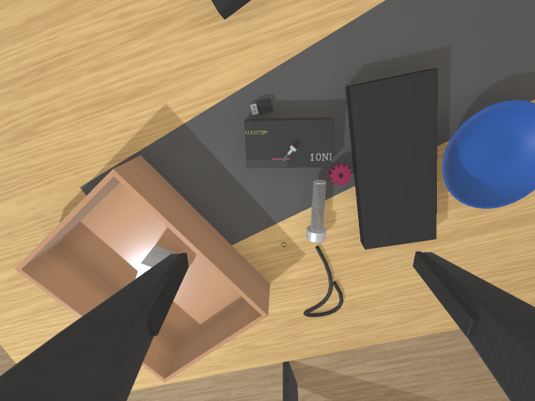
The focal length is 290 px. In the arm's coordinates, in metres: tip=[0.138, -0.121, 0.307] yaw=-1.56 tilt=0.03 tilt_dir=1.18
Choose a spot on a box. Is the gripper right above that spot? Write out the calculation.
Box: at (287, 133)
Spot straight below the gripper: (286, 136)
Offset right in the picture ≈ 0.001 m
Offset up in the picture ≈ 0.004 m
Picture right, in the arm's axes = (cos(yaw), sin(yaw)) = (cos(-1.56), sin(-1.56)) = (0.011, -1.000)
Picture up, in the arm's axes = (-sin(yaw), cos(yaw)) = (1.000, 0.011)
Move = offset right × picture right + offset up × picture up = 0.001 × (0.011, -1.000) + 0.004 × (1.000, 0.011) = (0.004, -0.001) m
Target = tip + move = (0.138, -0.121) + (0.004, -0.001) = (0.142, -0.122) m
Distance to move = √(0.004² + (-0.001)²) = 0.004 m
Lined up (within 0.02 m)? 0.004 < 0.02, so yes
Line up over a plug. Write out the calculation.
Plug: at (261, 107)
Spot straight below the gripper: (286, 136)
Offset right in the picture ≈ -0.034 m
Offset up in the picture ≈ 0.037 m
Picture right, in the arm's axes = (cos(yaw), sin(yaw)) = (cos(-1.56), sin(-1.56)) = (0.011, -1.000)
Picture up, in the arm's axes = (-sin(yaw), cos(yaw)) = (1.000, 0.011)
Move = offset right × picture right + offset up × picture up = -0.034 × (0.011, -1.000) + 0.037 × (1.000, 0.011) = (0.037, 0.034) m
Target = tip + move = (0.138, -0.121) + (0.037, 0.034) = (0.175, -0.087) m
Distance to move = √(0.037² + 0.034²) = 0.050 m
Lined up before moving (within 0.02 m)? 0.050 ≥ 0.02, so no
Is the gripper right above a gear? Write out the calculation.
Gear: at (341, 177)
Spot straight below the gripper: (286, 136)
Offset right in the picture ≈ 0.082 m
Offset up in the picture ≈ -0.062 m
Picture right, in the arm's axes = (cos(yaw), sin(yaw)) = (cos(-1.56), sin(-1.56)) = (0.011, -1.000)
Picture up, in the arm's axes = (-sin(yaw), cos(yaw)) = (1.000, 0.011)
Move = offset right × picture right + offset up × picture up = 0.082 × (0.011, -1.000) + (-0.062) × (1.000, 0.011) = (-0.061, -0.083) m
Target = tip + move = (0.138, -0.121) + (-0.061, -0.083) = (0.077, -0.204) m
Distance to move = √((-0.061)² + (-0.083)²) = 0.103 m
Lined up (within 0.02 m)? 0.103 ≥ 0.02, so no
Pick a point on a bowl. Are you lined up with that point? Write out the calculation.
Bowl: at (493, 156)
Spot straight below the gripper: (286, 136)
Offset right in the picture ≈ 0.298 m
Offset up in the picture ≈ -0.034 m
Picture right, in the arm's axes = (cos(yaw), sin(yaw)) = (cos(-1.56), sin(-1.56)) = (0.011, -1.000)
Picture up, in the arm's axes = (-sin(yaw), cos(yaw)) = (1.000, 0.011)
Move = offset right × picture right + offset up × picture up = 0.298 × (0.011, -1.000) + (-0.034) × (1.000, 0.011) = (-0.031, -0.298) m
Target = tip + move = (0.138, -0.121) + (-0.031, -0.298) = (0.107, -0.419) m
Distance to move = √((-0.031)² + (-0.298)²) = 0.300 m
Lined up (within 0.02 m)? 0.300 ≥ 0.02, so no
